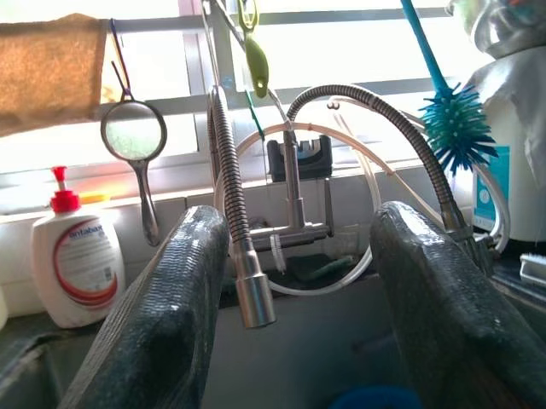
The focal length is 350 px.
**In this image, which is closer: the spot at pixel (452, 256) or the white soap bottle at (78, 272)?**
spot at pixel (452, 256)

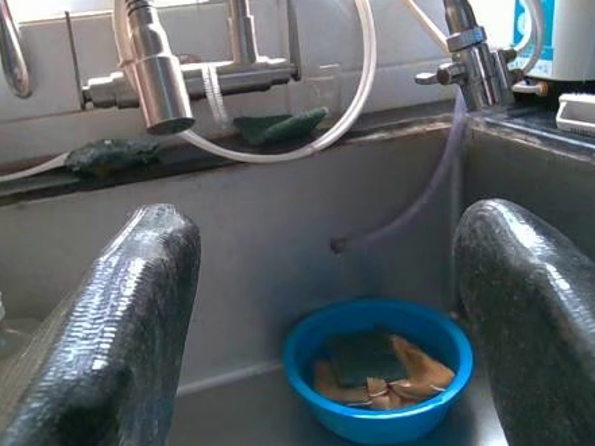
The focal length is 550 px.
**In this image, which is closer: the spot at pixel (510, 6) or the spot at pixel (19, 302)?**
spot at pixel (19, 302)

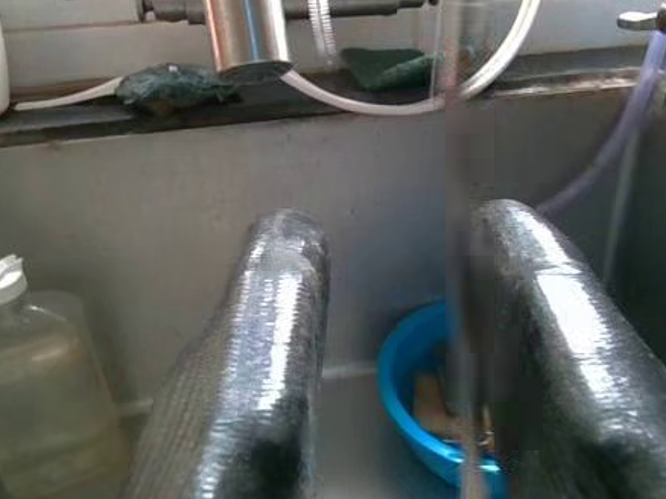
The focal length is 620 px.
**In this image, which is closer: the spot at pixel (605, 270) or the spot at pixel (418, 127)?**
spot at pixel (418, 127)

